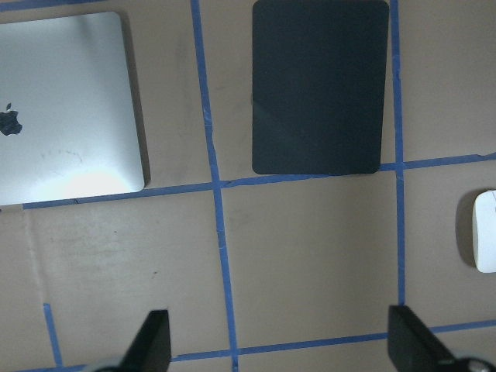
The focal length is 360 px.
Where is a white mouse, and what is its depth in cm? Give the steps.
Pixel: (481, 256)
Edge pixels: (484, 192), (484, 272)
Span in the image = 272 - 192 = 80 px
True span ≈ 11.1 cm
Depth = focal length × true span / span in the image = 360 × 11.1 / 80 = 50.0 cm
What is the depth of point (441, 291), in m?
0.50
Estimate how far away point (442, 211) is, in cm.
47.9
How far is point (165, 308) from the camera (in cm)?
49.1
